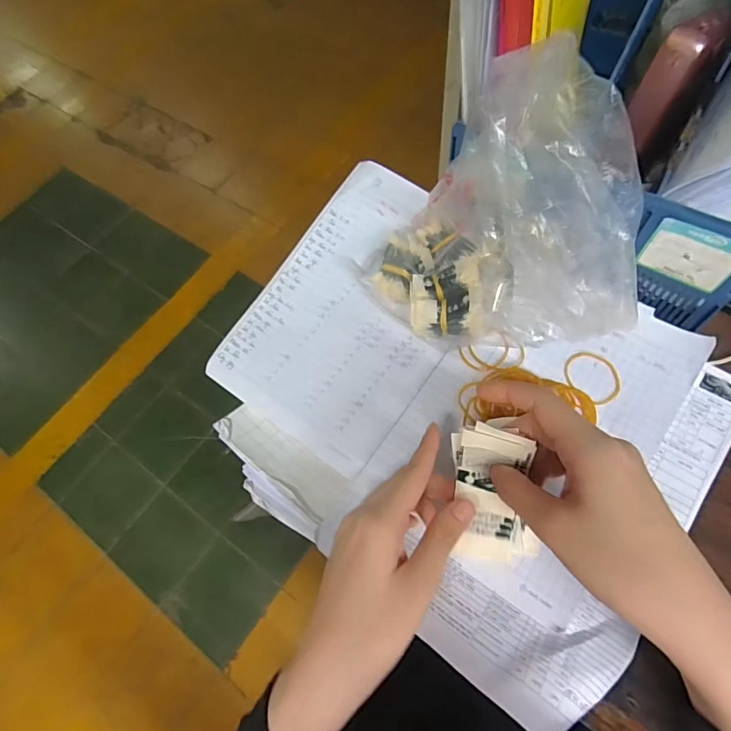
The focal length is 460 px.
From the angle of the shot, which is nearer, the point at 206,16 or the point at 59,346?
the point at 59,346

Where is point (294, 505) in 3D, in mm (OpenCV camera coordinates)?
(-52, 103, 338)

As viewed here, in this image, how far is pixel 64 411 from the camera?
1180mm

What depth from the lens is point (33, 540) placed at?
3.552ft

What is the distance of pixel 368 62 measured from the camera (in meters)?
1.753

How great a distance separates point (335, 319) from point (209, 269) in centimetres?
101.6

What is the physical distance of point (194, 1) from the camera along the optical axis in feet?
6.135

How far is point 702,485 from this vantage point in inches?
13.09

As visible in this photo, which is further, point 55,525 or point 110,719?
point 55,525

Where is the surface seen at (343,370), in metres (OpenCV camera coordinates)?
(-0.018, 0.005, 0.387)

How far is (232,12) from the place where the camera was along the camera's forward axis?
1808mm

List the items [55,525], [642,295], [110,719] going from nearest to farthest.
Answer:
1. [642,295]
2. [110,719]
3. [55,525]

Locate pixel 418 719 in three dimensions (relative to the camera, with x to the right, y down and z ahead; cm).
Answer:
(5.1, 33.5, 43.6)

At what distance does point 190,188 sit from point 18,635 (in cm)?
130.0

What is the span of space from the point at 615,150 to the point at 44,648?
137.8cm

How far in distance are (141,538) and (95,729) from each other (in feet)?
1.273

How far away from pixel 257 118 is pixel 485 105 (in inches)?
63.54

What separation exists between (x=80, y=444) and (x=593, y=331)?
1.234 metres

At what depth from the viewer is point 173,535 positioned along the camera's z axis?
111.8cm

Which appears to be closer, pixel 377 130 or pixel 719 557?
pixel 719 557

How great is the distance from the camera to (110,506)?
42.88 inches

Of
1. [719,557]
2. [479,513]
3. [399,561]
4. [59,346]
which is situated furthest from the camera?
[59,346]

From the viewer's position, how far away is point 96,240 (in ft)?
4.495
